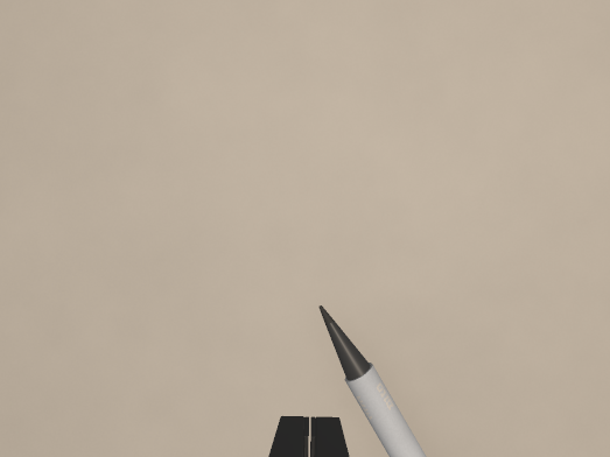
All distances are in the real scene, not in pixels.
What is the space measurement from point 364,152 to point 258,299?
79 mm

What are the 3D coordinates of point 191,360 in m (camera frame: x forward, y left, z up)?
(0.207, 0.049, -0.057)

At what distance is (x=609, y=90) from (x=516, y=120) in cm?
4.4

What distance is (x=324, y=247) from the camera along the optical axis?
8.14 inches

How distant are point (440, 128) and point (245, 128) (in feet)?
0.279

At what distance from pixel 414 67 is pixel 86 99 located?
143 mm

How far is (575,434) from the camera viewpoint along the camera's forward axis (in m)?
0.209

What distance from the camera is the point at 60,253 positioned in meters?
0.206

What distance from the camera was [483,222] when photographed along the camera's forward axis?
0.207m

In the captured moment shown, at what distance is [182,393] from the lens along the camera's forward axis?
20.7 cm

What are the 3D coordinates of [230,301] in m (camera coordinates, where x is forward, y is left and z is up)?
(0.207, 0.032, -0.031)

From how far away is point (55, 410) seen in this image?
20.7 centimetres

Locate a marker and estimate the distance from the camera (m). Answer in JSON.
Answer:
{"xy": [385, 416], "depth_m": 0.194}

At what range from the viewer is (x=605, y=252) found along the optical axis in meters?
0.208

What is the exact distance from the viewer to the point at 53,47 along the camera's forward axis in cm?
20.5
